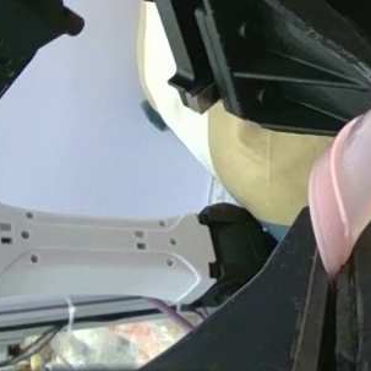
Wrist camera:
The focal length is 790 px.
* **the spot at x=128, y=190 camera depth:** 103.0 cm
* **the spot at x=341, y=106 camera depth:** 27.2 cm
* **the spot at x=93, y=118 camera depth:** 97.0 cm
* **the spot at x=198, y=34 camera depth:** 28.0 cm
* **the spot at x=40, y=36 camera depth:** 34.8 cm
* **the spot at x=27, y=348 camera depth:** 107.1 cm
